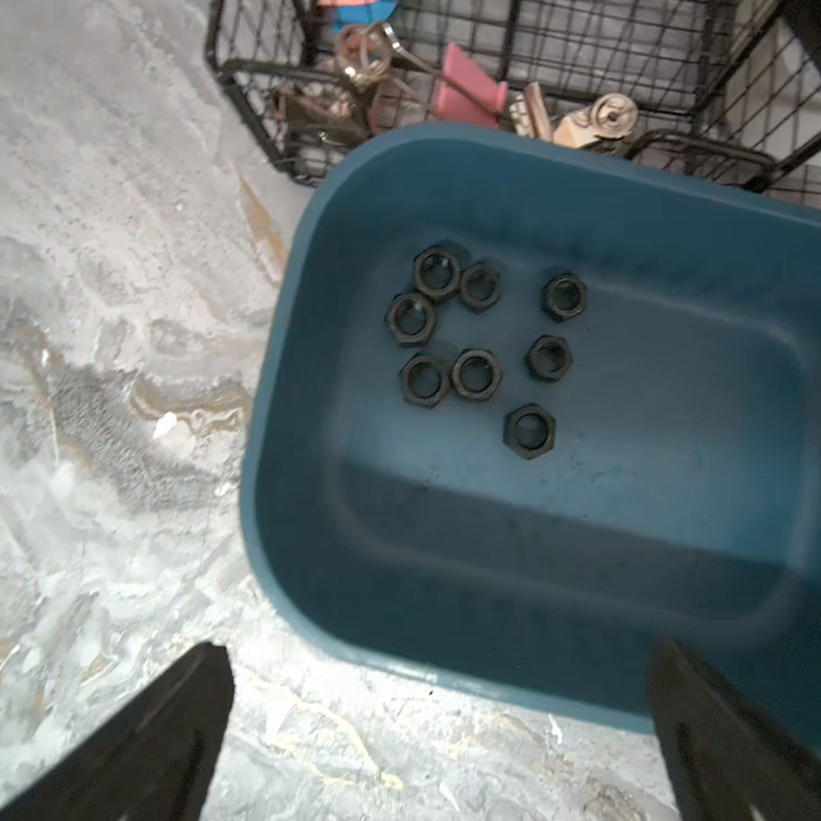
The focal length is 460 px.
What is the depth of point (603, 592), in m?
0.209
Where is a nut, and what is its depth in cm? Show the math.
Position in the image: (531, 425)
Edges: (504, 431), (555, 431)
Span in pixels = 555 − 504 = 51 px
Real span ≈ 2.3 cm
Depth = focal length × real span ÷ span in pixels = 460 × 2.3 ÷ 51 = 20.7 cm
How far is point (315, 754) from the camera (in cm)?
20.6
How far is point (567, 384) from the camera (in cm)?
21.4
